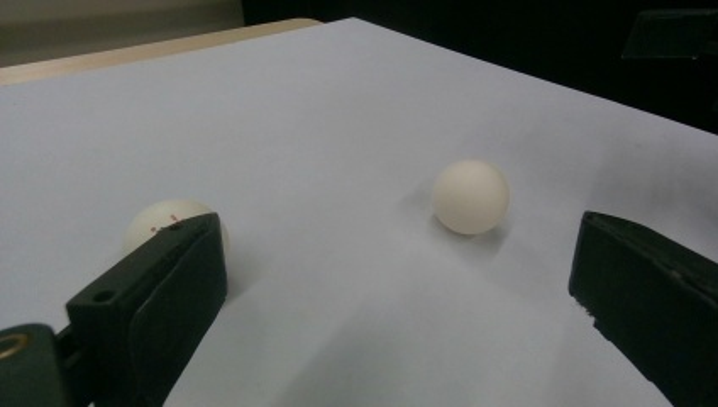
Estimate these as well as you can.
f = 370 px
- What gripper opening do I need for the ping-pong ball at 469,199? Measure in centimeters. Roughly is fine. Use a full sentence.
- Side to side, the width of the ping-pong ball at 469,199 is about 4 cm.
